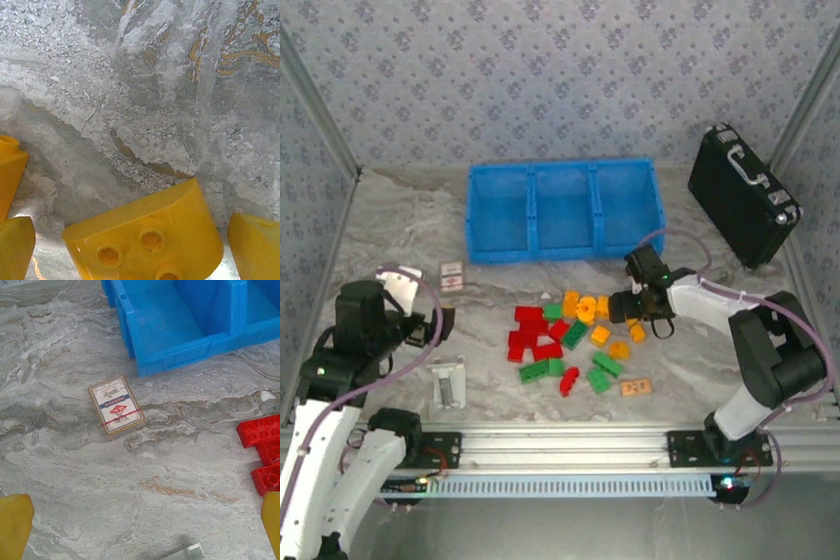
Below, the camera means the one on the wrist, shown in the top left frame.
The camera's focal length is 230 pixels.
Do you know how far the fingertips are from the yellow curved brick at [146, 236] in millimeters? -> 12 millimeters
